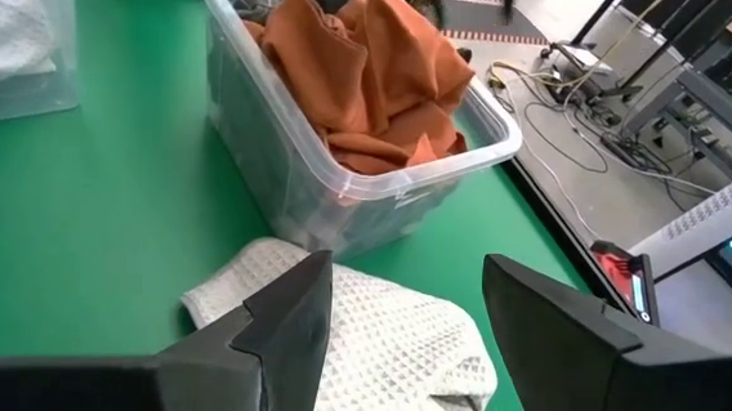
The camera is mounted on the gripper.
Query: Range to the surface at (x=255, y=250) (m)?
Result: about 0.318 metres
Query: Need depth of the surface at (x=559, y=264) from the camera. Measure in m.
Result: about 0.483 metres
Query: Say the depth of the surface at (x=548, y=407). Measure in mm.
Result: about 80 millimetres
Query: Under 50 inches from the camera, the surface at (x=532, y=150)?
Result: no
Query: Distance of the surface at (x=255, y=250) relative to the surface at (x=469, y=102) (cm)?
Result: about 21.4 centimetres
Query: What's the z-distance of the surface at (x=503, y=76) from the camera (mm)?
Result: about 2655 millimetres
